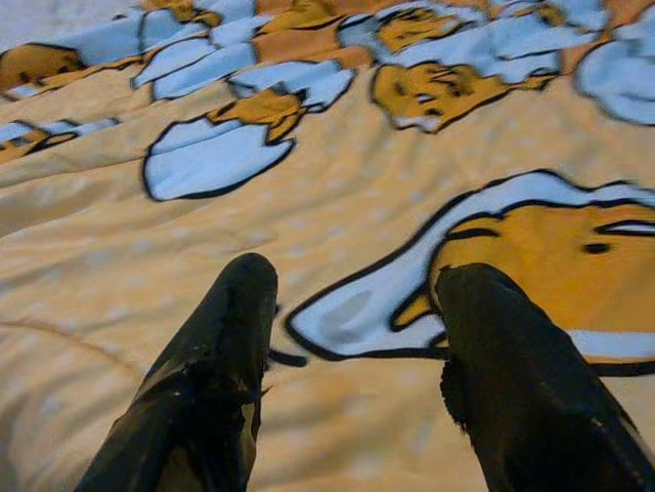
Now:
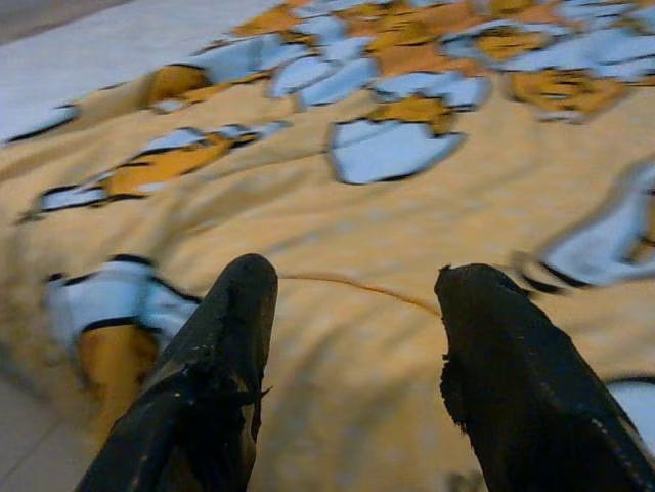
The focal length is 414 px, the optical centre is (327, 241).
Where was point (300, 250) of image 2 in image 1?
[28, 291]
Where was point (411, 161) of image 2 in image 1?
[226, 174]
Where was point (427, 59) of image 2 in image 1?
[316, 46]
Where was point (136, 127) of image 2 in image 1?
out of view
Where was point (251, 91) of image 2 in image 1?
[115, 78]
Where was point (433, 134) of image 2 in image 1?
[266, 140]
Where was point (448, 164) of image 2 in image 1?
[261, 181]
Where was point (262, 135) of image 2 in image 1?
[77, 136]
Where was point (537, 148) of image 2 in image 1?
[368, 163]
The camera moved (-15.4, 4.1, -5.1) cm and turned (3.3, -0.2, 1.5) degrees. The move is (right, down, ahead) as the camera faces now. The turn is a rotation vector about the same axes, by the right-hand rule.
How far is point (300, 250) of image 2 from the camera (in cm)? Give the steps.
Same point in image 1: (28, 291)
Lens distortion: small
Corrected for the turn = (28, 291) rotated by (-3.3, 0.2, -1.5) degrees = (29, 323)
Disparity in x = 29 − 300 = -271 px
Pixels from centre = 29 − 327 = -298 px
Depth = (focal length × move right − pixels from centre × move ahead) ÷ disparity = (414 × (-15.4) − (-298) × (-5.1)) ÷ (-271) = (-6375.6 − 1519.8) ÷ (-271) = -7895.4 ÷ (-271) = 29.1 cm
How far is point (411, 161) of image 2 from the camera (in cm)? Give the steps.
Same point in image 1: (226, 174)
Lens distortion: small
Corrected for the turn = (226, 174) rotated by (-3.3, 0.2, -1.5) degrees = (227, 201)
Disparity in x = 227 − 411 = -184 px
Pixels from centre = 227 − 327 = -100 px
Depth = (focal length × move right − pixels from centre × move ahead) ÷ disparity = (414 × (-15.4) − (-100) × (-5.1)) ÷ (-184) = (-6375.6 − 510) ÷ (-184) = -6885.6 ÷ (-184) = 37.4 cm
